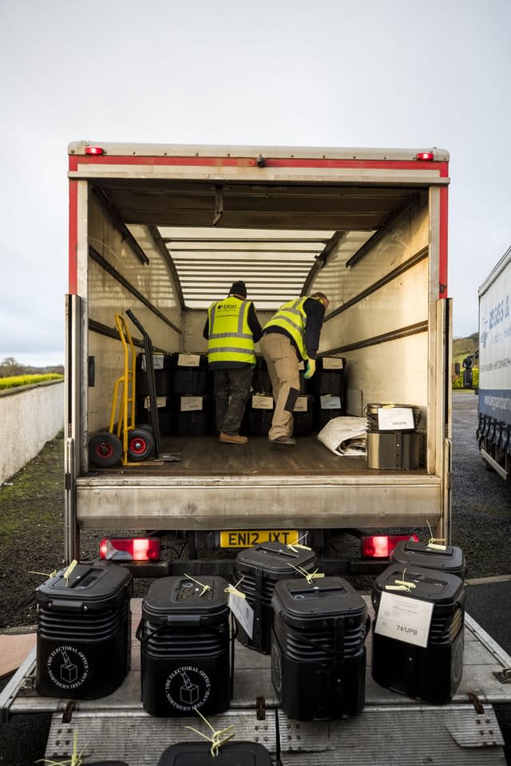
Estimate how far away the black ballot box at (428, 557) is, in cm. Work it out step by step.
Opposite edges: (393, 550), (465, 566)
True size ≈ 36.4 cm
Apparent size = √((465 − 393)² + (566 − 550)²) = 74 px
Focal length ≈ 560 px
Distance = focal length × true size ÷ apparent size = 560 × 36.4 ÷ 74 = 275.5 cm
